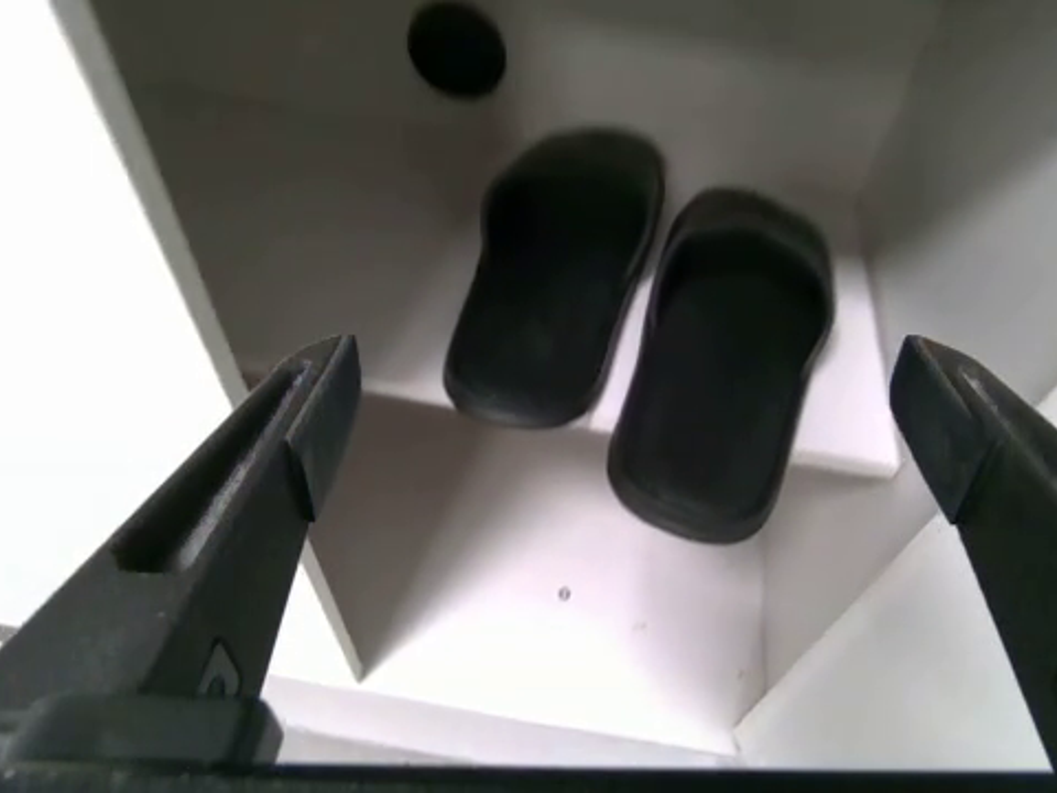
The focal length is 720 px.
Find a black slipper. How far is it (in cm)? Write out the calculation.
Position in the image: (741, 318)
Edge pixels: (645, 342), (804, 392)
Size in the image = √((804 − 645)² + (392 − 342)²) = 167 px
Physical size ≈ 7.5 cm
Distance from the camera = focal length × physical size ÷ size in the image = 720 × 7.5 ÷ 167 = 32.3 cm
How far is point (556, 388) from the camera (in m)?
0.315
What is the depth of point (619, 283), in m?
0.352
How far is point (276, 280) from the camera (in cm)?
36.6
